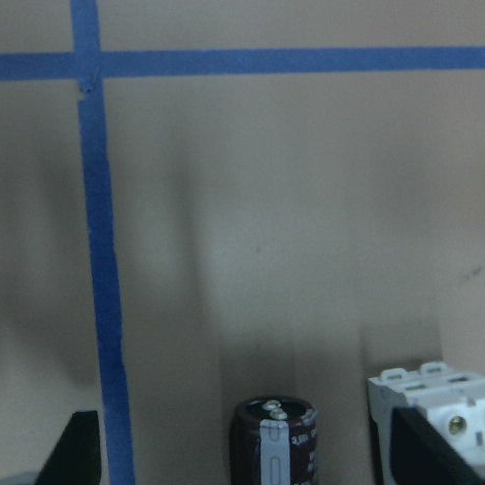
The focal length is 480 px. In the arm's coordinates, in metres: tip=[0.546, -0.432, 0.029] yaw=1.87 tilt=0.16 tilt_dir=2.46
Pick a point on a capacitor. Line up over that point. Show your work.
Capacitor: pixel (273, 427)
Going straight down, the gripper lands at: (224, 391)
Offset right in the image ≈ 0.011 m
Offset up in the image ≈ -0.004 m
Image right, in the arm's axes = (cos(yaw), sin(yaw)) = (cos(1.87), sin(1.87)) = (-0.295, 0.956)
Image up, in the arm's axes = (-sin(yaw), cos(yaw)) = (-0.956, -0.295)
Move = offset right × image right + offset up × image up = 0.011 × (-0.295, 0.956) + (-0.004) × (-0.956, -0.295) = (0.001, 0.012) m
Goal = tip + move = (0.546, -0.432) + (0.001, 0.012) = (0.547, -0.420) m
Distance to move = √(0.001² + 0.012²) = 0.012 m
Lined up before moving (within 0.02 m)? 0.012 < 0.02, so yes
